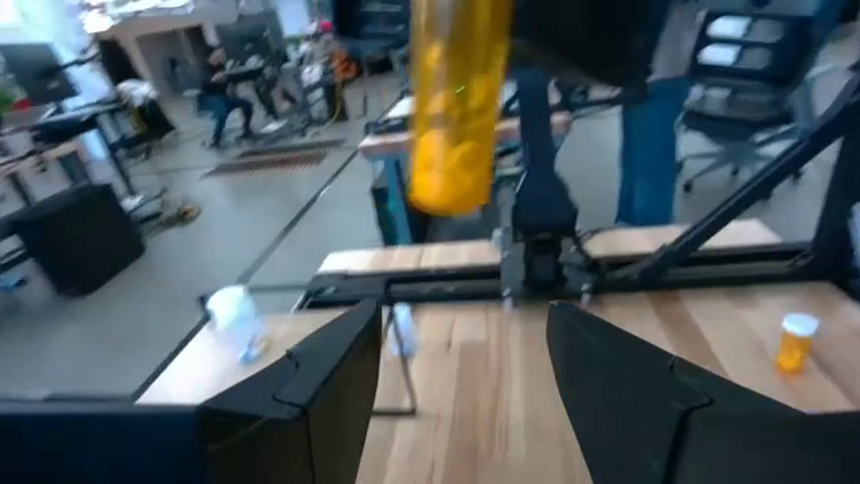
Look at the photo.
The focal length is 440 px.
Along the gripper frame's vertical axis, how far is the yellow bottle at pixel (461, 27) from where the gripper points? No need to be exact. 7 cm up.
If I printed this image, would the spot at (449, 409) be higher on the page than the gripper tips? No.
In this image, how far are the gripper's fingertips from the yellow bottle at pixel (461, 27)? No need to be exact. 7 cm.
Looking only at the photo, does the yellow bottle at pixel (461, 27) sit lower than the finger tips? No.
